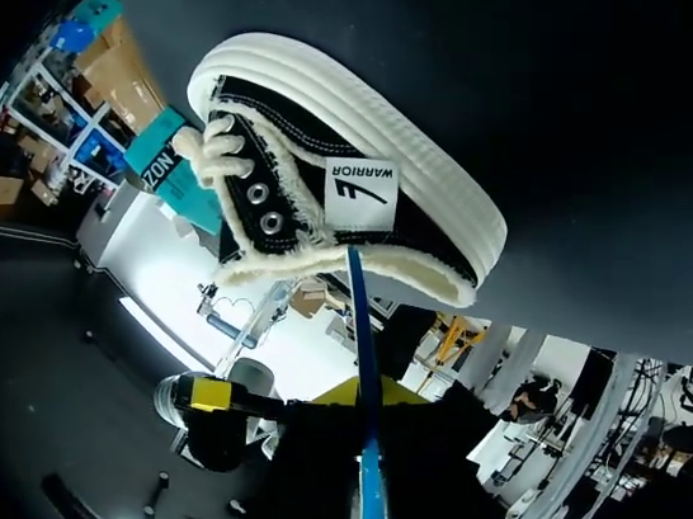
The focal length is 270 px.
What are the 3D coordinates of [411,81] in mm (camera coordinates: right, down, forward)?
(28, -83, 101)

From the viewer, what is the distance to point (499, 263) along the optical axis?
0.174m

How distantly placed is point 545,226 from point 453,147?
6.5 cm

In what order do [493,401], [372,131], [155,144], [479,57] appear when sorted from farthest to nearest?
[493,401] > [155,144] > [372,131] > [479,57]

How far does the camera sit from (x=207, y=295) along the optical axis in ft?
6.029

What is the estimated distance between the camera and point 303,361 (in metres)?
3.256

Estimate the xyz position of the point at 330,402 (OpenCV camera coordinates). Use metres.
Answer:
(-0.006, 0.047, 0.078)

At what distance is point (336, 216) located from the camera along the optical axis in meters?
0.121

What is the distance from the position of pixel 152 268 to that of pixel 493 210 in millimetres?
3803

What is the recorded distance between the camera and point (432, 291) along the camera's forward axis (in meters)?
0.167

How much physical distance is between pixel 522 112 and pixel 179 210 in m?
0.509

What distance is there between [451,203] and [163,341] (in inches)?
154.20

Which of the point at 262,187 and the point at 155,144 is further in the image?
the point at 155,144

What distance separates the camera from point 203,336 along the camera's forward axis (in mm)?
3072

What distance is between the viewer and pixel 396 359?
204.1 cm

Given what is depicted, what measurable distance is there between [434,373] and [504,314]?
3193 mm

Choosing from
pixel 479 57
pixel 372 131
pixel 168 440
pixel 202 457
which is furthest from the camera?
pixel 168 440

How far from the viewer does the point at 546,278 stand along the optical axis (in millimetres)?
142

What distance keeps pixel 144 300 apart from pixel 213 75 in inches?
151.78

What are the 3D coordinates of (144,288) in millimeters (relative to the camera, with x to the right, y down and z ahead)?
(-2738, 342, 2819)

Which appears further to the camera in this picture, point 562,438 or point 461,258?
point 562,438

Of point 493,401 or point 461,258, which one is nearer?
point 461,258

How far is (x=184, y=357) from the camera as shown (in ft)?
9.746
